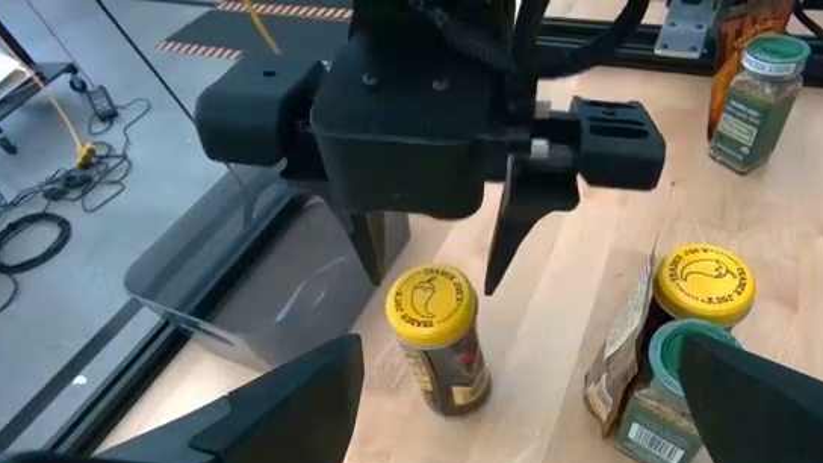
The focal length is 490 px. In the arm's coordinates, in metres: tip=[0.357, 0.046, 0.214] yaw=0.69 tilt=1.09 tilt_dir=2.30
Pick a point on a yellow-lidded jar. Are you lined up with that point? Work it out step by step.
Yellow-lidded jar: pixel (704, 288)
Going straight down, the gripper lands: below the picture
Offset right in the picture ≈ 0.099 m
Offset up in the picture ≈ 0.103 m
Picture right, in the arm's axes = (cos(yaw), sin(yaw)) = (cos(0.69), sin(0.69)) = (0.771, 0.637)
Picture up, in the arm's axes = (-sin(yaw), cos(yaw)) = (-0.637, 0.771)
Move = offset right × picture right + offset up × picture up = 0.099 × (0.771, 0.637) + 0.103 × (-0.637, 0.771) = (0.011, 0.142) m
Goal = tip + move = (0.357, 0.046) + (0.011, 0.142) = (0.368, 0.188) m
Length of the move = √(0.011² + 0.142²) = 0.142 m
Lined up (within 0.02 m)? 0.142 ≥ 0.02, so no
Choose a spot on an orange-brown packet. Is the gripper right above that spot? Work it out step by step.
Orange-brown packet: pixel (621, 356)
Going straight down, the gripper lands: below the picture
Offset right in the picture ≈ 0.057 m
Offset up in the picture ≈ 0.083 m
Picture right, in the arm's axes = (cos(yaw), sin(yaw)) = (cos(0.69), sin(0.69)) = (0.771, 0.637)
Picture up, in the arm's axes = (-sin(yaw), cos(yaw)) = (-0.637, 0.771)
Move = offset right × picture right + offset up × picture up = 0.057 × (0.771, 0.637) + 0.083 × (-0.637, 0.771) = (-0.009, 0.100) m
Goal = tip + move = (0.357, 0.046) + (-0.009, 0.100) = (0.348, 0.146) m
Length of the move = √((-0.009)² + 0.100²) = 0.100 m
Lined up (within 0.02 m)? 0.100 ≥ 0.02, so no
